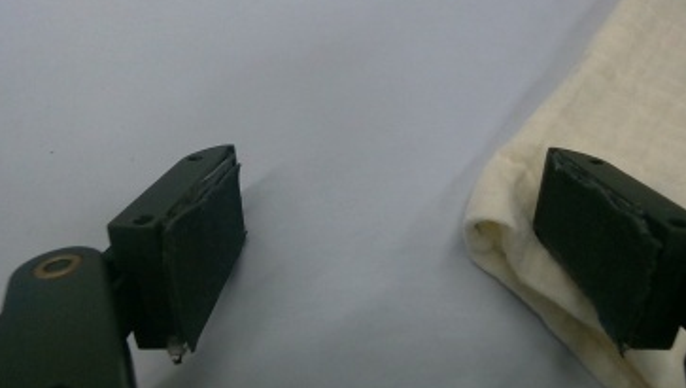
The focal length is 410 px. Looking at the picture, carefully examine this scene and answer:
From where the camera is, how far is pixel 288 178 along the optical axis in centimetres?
10.9

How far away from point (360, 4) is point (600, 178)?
0.321ft

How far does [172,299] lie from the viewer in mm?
63

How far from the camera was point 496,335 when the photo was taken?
9.2 cm

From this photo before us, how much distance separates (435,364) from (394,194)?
0.137 feet

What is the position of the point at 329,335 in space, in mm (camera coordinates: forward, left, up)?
(93, 3, -32)

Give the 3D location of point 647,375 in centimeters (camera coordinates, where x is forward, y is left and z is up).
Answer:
(7.8, -6.0, -3.6)

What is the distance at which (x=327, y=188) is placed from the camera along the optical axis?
108mm

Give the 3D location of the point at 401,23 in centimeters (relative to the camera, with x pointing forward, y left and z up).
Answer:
(13.3, -1.9, 5.6)

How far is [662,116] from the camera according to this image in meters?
0.106

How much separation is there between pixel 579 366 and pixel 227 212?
0.083 m

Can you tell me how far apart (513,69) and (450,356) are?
88 mm

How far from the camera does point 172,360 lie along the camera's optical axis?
3.53 inches

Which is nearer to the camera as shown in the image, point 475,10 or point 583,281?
point 583,281

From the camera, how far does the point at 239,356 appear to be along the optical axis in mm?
91

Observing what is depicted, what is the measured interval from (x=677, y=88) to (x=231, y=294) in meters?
0.141

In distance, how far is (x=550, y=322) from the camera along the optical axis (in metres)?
0.091

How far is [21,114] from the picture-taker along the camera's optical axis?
0.117 m

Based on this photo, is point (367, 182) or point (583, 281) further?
point (367, 182)

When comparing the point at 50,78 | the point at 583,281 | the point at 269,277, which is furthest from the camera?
the point at 50,78

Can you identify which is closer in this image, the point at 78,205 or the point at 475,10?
the point at 78,205

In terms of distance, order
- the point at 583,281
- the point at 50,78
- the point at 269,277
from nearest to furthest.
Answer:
the point at 583,281, the point at 269,277, the point at 50,78

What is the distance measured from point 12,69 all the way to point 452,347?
14.5 cm
